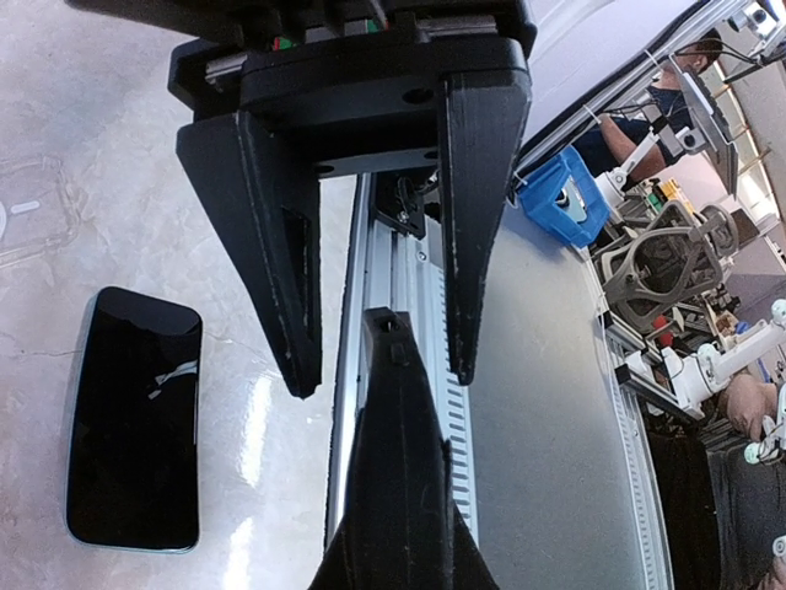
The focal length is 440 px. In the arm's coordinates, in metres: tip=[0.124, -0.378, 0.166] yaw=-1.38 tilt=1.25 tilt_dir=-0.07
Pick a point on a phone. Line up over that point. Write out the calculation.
Phone: at (132, 461)
Where the gripper would land: (217, 548)
Gap right in the picture ~ -0.055 m
Gap up in the picture ~ 0.033 m
Picture right, in the arm's axes = (cos(yaw), sin(yaw)) = (cos(-1.38), sin(-1.38)) = (0.190, -0.982)
Picture up, in the arm's axes = (-sin(yaw), cos(yaw)) = (0.982, 0.190)
Move = gap right * picture right + gap up * picture up = -0.055 * (0.190, -0.982) + 0.033 * (0.982, 0.190) = (0.022, 0.060) m
New position = tip + move = (0.124, -0.378) + (0.022, 0.060) = (0.146, -0.318) m
Length of the move = sqrt(0.022**2 + 0.060**2) = 0.064 m
Lined up already (within 0.02 m)? 0.064 >= 0.02, so no
